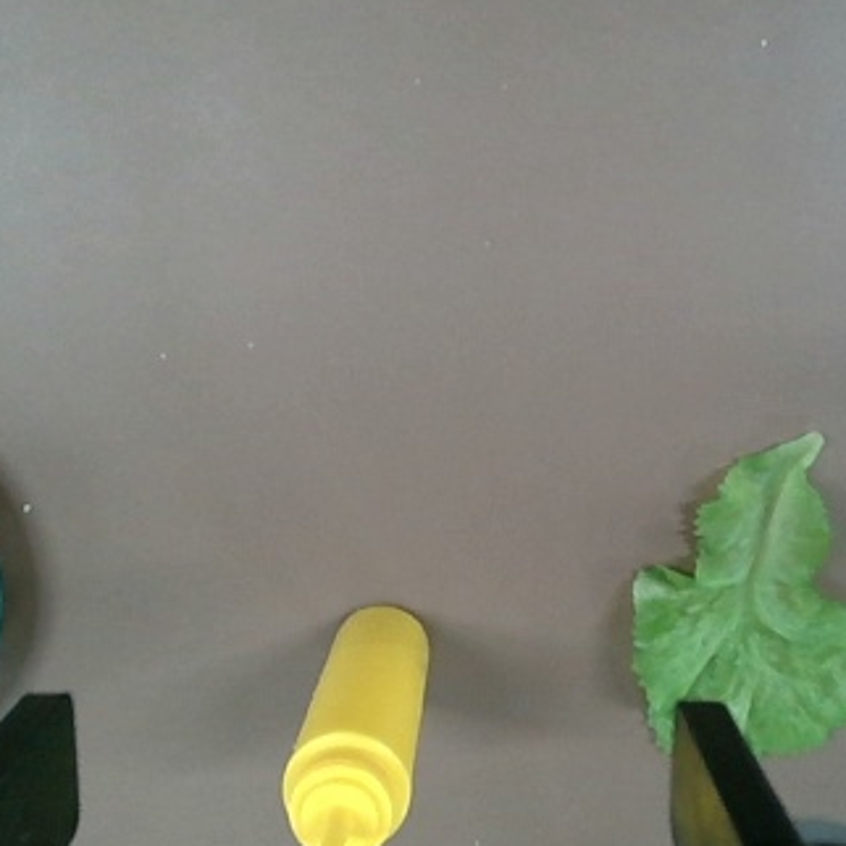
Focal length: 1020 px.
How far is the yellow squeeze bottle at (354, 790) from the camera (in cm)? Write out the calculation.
Real size ≈ 4.6 cm
Endpoints: (284, 785), (410, 794)
Apparent size = √((410 - 284)² + (794 - 785)²) = 126 px
Distance from the camera = focal length · real size / apparent size = 1020 · 4.6 / 126 = 37.2 cm
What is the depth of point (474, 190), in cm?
47.5
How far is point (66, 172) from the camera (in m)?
0.482
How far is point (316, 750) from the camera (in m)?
0.375
